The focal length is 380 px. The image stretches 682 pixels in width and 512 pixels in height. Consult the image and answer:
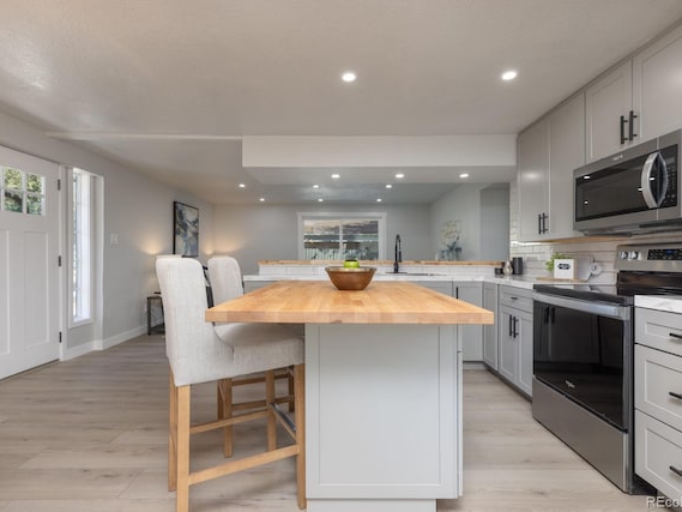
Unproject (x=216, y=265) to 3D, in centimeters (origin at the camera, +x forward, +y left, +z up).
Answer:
(217, 71, -5)

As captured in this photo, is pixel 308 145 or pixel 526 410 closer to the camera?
pixel 526 410

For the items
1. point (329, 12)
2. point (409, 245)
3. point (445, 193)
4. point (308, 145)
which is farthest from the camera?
point (409, 245)

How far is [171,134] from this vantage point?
349 centimetres

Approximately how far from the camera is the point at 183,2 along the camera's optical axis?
1685 millimetres

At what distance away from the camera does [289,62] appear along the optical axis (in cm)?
219

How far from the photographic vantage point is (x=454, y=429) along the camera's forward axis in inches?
58.2

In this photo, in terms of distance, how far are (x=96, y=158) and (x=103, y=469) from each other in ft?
11.2

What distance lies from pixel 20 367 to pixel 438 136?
422cm

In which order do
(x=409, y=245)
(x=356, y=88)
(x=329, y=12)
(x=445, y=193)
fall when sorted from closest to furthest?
(x=329, y=12)
(x=356, y=88)
(x=445, y=193)
(x=409, y=245)

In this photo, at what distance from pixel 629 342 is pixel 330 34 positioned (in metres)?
2.03

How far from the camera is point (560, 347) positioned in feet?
7.14

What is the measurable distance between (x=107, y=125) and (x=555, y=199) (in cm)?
367

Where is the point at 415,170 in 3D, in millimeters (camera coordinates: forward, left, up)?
(3650, -710, 814)

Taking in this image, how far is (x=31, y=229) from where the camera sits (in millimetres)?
3393

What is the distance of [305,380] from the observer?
1.53 m

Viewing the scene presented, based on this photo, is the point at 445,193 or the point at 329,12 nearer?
the point at 329,12

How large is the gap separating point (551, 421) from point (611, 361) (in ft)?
2.18

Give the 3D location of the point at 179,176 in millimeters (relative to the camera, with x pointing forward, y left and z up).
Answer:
(5293, 2250, 1099)

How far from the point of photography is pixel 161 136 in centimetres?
350

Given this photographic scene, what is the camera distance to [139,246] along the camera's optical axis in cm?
509

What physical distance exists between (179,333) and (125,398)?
1.84 metres

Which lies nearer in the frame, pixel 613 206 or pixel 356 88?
pixel 613 206
